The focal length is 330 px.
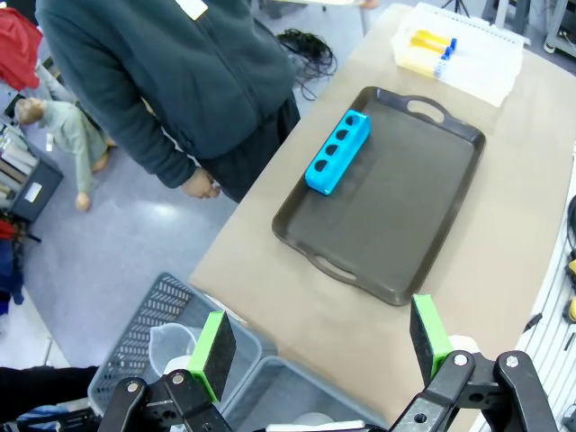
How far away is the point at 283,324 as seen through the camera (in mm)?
560

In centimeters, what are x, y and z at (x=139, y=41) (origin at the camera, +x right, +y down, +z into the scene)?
(-25.8, -30.6, 45.8)

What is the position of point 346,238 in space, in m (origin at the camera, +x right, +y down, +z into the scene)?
(0.103, 0.031, 0.583)

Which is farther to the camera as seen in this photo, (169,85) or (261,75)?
(261,75)

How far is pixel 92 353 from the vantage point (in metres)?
1.63

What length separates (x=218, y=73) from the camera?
22.90 inches

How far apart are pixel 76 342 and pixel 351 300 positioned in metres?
1.97

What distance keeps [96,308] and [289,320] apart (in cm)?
170.9

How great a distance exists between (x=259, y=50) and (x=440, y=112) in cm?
40.6

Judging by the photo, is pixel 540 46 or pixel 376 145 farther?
pixel 540 46

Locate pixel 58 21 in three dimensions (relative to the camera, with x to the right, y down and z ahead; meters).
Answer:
(-0.373, -0.323, 0.357)

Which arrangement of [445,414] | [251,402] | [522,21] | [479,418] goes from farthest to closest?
[522,21]
[479,418]
[251,402]
[445,414]

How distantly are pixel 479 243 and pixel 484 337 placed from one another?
0.558 ft

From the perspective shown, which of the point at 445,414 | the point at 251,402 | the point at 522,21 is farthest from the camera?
the point at 522,21

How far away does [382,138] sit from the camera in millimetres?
636

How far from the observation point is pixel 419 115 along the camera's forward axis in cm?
63.5

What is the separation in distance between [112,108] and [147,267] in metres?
1.38

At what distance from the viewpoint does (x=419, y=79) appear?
26.48 inches

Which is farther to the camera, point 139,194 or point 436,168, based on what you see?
point 139,194

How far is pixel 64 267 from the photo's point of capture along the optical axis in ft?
6.29

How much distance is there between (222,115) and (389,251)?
0.43m

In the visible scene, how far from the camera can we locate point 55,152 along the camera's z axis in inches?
95.04

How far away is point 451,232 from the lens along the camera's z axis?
0.54m
